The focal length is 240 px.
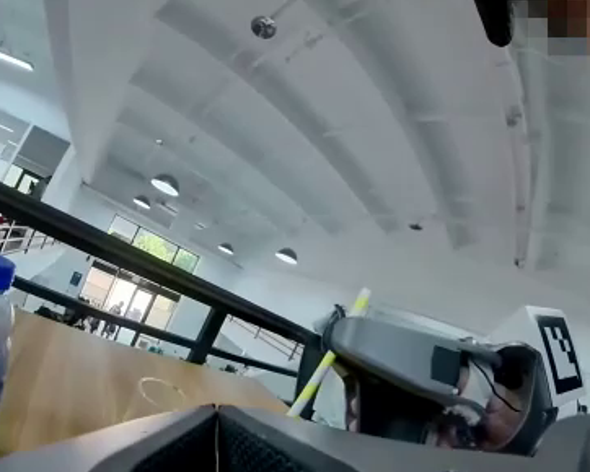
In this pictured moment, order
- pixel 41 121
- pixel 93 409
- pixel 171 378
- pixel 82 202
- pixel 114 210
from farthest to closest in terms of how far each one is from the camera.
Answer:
pixel 114 210
pixel 82 202
pixel 41 121
pixel 171 378
pixel 93 409

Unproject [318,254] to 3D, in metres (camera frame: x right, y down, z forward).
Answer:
(0.606, 0.465, 6.470)

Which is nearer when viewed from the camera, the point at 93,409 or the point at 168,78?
the point at 93,409

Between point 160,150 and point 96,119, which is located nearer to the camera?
point 96,119

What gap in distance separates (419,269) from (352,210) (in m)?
1.89

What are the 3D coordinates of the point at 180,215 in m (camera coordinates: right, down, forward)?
(-3.113, -0.669, 6.397)

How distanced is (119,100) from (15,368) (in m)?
4.94

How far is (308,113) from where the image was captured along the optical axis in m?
3.71

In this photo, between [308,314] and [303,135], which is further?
[308,314]

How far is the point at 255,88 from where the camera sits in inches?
130.90

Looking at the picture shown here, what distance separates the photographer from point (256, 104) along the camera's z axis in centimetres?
376.1

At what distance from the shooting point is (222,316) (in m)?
0.87

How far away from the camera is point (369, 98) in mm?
3146

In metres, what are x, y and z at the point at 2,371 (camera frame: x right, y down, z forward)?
(-0.219, 0.096, 0.081)

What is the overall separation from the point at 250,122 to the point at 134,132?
2.66 meters

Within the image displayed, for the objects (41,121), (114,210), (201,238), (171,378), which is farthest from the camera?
(201,238)

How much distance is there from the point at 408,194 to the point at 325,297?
293.5 centimetres

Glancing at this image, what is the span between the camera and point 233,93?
11.866ft

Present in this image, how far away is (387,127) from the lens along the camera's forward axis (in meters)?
3.46

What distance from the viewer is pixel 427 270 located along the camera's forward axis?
5.31m

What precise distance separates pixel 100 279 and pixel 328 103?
6.82 m

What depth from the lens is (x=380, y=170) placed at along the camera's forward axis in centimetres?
422.8

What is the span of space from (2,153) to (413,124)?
644.0 cm
